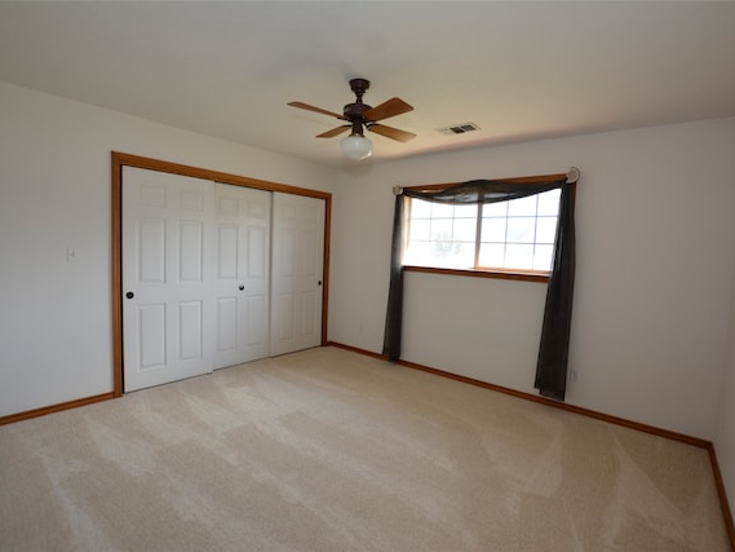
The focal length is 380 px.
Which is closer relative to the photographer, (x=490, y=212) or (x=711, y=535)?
(x=711, y=535)

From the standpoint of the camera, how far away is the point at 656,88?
2239mm

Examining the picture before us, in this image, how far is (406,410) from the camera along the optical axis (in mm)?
3220

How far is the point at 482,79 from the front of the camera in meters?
2.25

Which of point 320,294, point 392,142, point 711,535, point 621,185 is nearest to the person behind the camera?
point 711,535

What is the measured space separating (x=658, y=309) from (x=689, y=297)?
212mm

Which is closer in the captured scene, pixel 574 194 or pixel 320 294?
pixel 574 194

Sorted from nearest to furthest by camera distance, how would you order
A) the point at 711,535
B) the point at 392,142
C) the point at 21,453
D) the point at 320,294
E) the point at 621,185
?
the point at 711,535, the point at 21,453, the point at 621,185, the point at 392,142, the point at 320,294

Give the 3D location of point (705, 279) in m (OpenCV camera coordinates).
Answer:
(2.50, 0.03, 2.71)

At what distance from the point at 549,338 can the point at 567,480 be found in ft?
4.19

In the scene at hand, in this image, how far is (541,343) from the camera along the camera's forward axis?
3.33m

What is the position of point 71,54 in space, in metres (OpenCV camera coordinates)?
(-1.69, -1.26, 2.21)

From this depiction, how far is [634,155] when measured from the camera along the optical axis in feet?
9.70

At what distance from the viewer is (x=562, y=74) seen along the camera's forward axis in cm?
213

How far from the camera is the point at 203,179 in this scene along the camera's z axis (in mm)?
3743

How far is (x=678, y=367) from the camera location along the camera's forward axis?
282 centimetres

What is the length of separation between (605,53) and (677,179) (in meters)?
1.49

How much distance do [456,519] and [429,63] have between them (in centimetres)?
245

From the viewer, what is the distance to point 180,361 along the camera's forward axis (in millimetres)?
3732

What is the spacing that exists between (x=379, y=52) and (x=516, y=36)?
68cm

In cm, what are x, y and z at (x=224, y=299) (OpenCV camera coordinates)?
(-152, 25, 409)

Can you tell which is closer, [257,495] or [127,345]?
[257,495]

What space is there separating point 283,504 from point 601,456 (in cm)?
212
